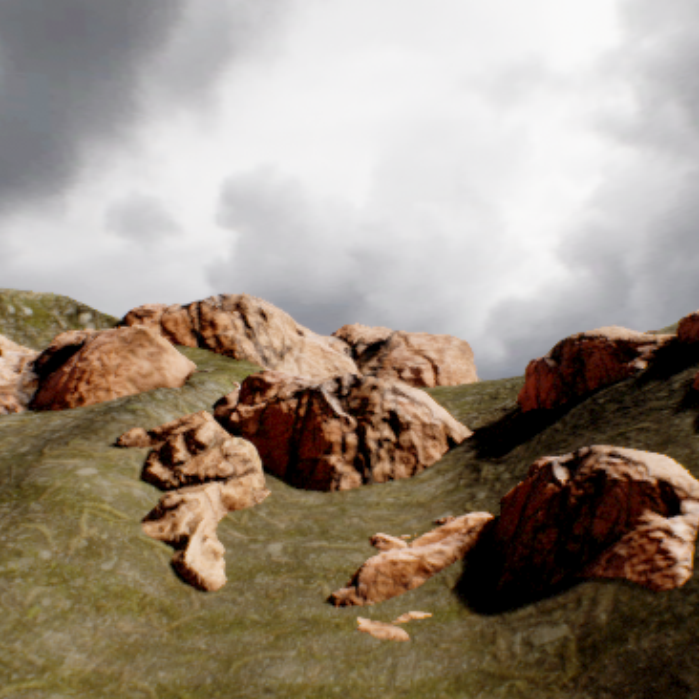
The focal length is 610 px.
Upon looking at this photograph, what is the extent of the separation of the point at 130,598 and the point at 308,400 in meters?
15.0

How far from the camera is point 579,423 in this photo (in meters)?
24.6

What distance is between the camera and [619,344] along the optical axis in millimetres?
27690

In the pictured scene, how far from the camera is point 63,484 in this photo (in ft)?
74.3

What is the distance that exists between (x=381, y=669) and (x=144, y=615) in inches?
283

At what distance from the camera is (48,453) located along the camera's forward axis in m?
25.6

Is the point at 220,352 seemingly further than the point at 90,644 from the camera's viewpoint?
Yes

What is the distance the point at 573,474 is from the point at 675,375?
8.66 metres

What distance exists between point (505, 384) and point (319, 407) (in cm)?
1882

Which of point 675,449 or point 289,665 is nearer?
point 289,665

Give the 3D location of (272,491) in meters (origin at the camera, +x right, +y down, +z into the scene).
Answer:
(-3.49, 6.50, 27.31)

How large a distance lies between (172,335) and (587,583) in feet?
170

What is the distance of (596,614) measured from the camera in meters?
13.0

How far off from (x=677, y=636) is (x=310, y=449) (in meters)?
19.8

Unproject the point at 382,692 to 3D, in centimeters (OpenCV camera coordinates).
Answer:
(72, 744, 1297)

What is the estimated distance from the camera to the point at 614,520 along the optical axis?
15.1 metres

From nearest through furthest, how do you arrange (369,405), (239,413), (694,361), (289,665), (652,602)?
(652,602) < (289,665) < (694,361) < (369,405) < (239,413)

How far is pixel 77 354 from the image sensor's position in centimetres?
3944

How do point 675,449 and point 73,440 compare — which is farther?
point 73,440

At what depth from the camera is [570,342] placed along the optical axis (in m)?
29.5

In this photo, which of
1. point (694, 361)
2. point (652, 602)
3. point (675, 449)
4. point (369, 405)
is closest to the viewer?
point (652, 602)

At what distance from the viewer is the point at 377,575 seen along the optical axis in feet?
57.9

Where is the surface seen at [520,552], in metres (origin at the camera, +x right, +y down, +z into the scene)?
(4.49, 5.41, 15.91)
